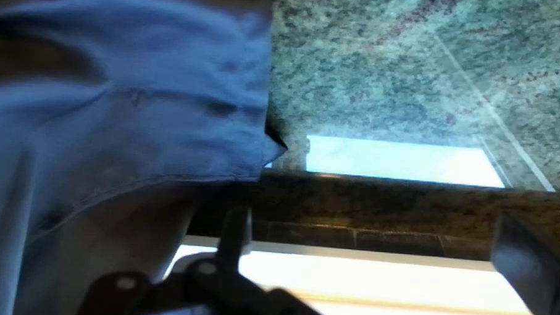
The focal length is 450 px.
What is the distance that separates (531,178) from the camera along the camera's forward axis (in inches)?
19.28

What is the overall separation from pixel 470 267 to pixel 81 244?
37.9cm

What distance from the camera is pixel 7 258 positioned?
28.8cm

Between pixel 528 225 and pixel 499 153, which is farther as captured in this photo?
pixel 499 153

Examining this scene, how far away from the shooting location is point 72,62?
0.355 m

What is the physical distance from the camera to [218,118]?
423 millimetres

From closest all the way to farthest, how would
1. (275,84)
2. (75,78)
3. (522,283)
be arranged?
(522,283) < (75,78) < (275,84)

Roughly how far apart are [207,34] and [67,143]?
0.154m

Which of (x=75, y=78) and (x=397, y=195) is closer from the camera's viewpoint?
(x=75, y=78)

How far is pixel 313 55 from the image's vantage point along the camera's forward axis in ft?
1.413

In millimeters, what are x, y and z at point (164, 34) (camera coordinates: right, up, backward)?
(-91, 96, -361)

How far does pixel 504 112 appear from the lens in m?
0.450

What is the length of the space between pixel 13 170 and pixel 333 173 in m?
0.307

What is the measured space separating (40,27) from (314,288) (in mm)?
347

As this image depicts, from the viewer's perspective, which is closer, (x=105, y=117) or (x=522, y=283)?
(x=522, y=283)

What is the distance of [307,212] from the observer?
531mm

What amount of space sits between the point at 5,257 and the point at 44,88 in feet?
0.387

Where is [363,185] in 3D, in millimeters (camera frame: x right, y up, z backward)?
(94, -32, -508)

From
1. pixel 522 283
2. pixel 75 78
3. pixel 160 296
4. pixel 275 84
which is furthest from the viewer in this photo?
pixel 275 84

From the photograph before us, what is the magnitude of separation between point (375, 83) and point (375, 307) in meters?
0.240

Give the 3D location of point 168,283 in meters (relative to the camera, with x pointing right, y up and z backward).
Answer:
(-0.028, -0.032, -0.115)

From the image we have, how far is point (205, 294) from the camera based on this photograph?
105 mm

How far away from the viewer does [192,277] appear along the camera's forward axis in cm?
11.1
